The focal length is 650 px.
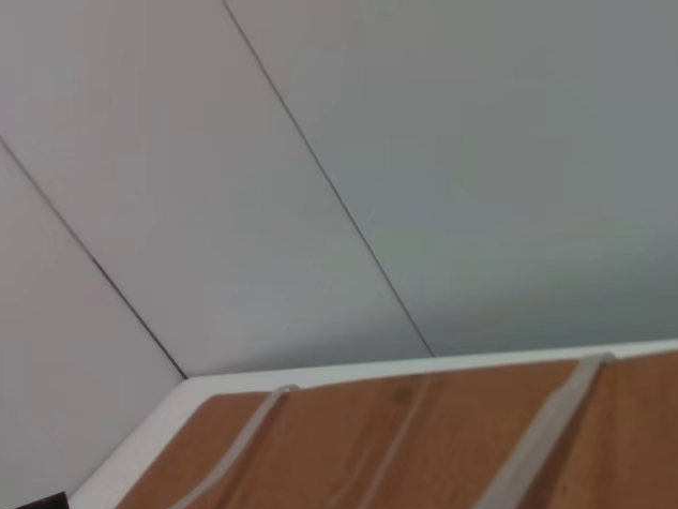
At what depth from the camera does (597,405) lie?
286 millimetres

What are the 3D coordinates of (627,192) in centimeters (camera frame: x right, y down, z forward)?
(22.7, -4.9, 51.3)

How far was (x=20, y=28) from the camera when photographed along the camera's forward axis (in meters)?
0.740

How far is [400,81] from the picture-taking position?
575 mm

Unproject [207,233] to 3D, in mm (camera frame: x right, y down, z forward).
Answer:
(-162, -26, 799)

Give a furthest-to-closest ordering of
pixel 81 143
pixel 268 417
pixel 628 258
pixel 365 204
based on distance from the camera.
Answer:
pixel 81 143 → pixel 365 204 → pixel 628 258 → pixel 268 417

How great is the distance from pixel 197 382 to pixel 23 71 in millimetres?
494

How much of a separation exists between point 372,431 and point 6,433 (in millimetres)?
654

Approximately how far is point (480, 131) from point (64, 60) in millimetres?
478

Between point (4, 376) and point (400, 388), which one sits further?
point (4, 376)

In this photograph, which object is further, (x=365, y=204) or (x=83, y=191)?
(x=83, y=191)

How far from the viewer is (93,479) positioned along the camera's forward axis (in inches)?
35.31

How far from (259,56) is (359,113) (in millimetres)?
113

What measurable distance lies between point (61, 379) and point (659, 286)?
29.37 inches

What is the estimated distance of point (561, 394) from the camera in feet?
0.991

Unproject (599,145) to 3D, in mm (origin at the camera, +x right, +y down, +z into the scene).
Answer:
(201, -85, 503)

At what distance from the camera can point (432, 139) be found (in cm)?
58.5

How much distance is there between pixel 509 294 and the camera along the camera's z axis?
63.6cm

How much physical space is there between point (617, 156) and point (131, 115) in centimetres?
51.1

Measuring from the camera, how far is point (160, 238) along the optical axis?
0.854m

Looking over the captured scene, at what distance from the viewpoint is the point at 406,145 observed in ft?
1.977

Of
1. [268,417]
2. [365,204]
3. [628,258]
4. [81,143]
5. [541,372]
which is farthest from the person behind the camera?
[81,143]
